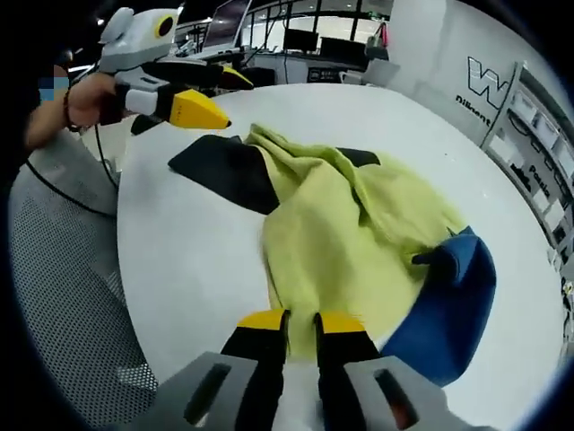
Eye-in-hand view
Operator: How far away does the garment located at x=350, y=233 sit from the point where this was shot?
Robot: about 124 millimeters
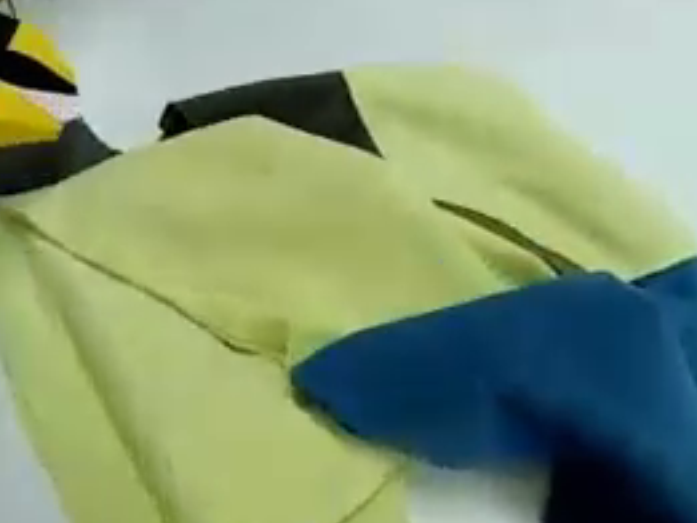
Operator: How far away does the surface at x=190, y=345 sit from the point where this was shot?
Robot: about 193 millimeters
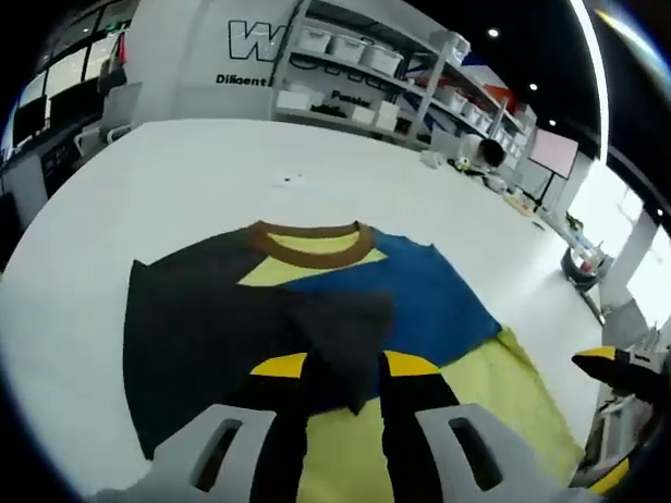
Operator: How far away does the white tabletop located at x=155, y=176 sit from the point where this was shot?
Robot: about 272 millimeters
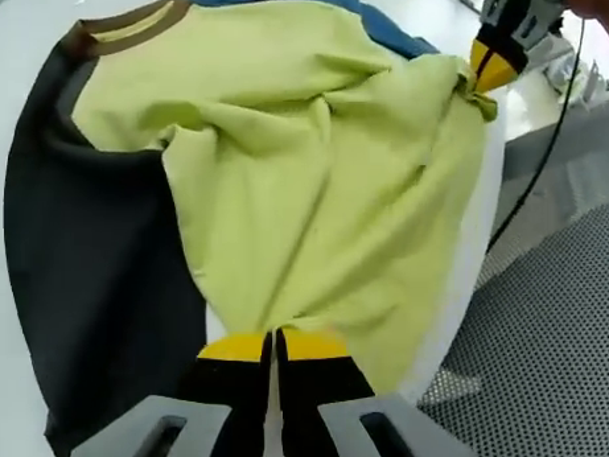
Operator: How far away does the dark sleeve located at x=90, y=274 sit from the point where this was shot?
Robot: about 113 millimeters
